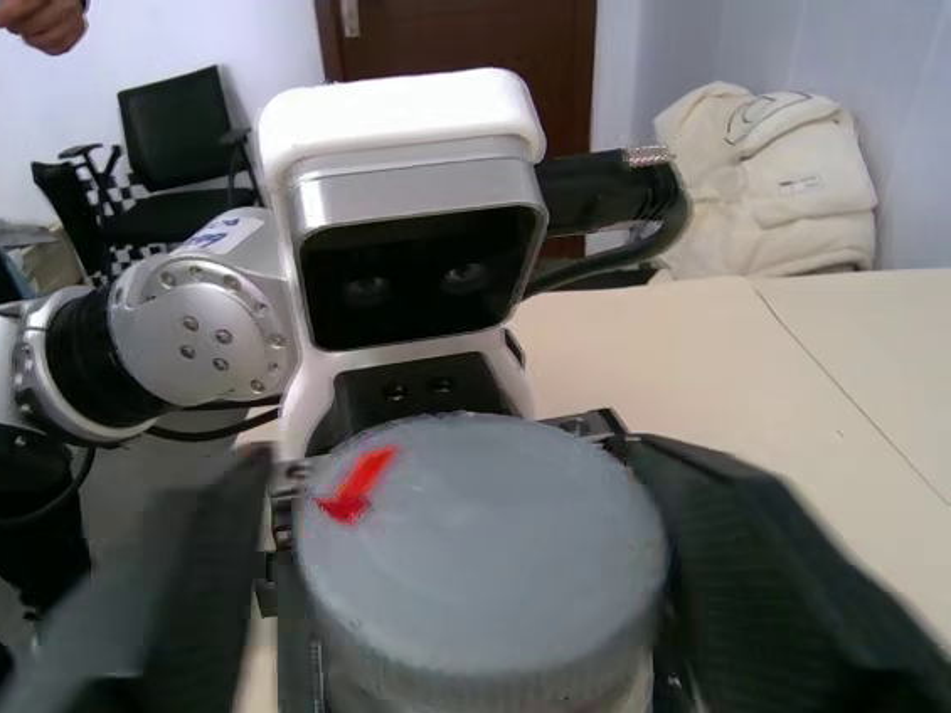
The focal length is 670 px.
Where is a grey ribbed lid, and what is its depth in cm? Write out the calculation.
Pixel: (488, 592)
Opposite edges: (302, 566), (665, 566)
Span in pixels = 665 − 302 = 363 px
Physical span ≈ 4.2 cm
Depth = focal length × physical span ÷ span in pixels = 670 × 4.2 ÷ 363 = 7.8 cm
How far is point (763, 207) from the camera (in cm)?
89.1
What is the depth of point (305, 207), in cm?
10.2
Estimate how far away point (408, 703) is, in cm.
7.1
